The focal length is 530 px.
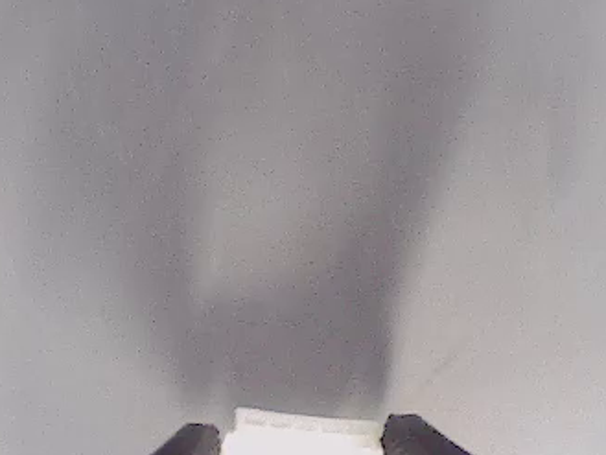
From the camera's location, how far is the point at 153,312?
9.8cm

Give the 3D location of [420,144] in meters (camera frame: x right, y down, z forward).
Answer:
(0.021, -0.014, 0.091)

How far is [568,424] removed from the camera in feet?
0.318

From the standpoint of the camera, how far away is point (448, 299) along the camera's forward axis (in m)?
0.094

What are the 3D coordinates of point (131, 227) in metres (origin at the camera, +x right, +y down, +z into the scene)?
(-0.033, 0.001, 0.096)

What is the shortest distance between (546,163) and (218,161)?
6.2cm

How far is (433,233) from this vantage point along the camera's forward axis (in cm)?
9.3

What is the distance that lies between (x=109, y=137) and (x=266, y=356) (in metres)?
0.052

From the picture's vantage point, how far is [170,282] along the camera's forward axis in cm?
9.7

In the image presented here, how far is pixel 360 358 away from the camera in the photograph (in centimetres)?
9.7

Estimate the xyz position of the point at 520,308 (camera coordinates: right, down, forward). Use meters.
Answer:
(0.043, 0.017, 0.094)

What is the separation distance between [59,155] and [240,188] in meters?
0.039

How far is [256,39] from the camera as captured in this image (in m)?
0.090

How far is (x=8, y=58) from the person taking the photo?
9.3 centimetres

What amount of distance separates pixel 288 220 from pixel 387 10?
42 millimetres

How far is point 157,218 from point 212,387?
0.036 meters

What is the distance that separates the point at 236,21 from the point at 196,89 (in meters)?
0.015

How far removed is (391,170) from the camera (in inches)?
3.61
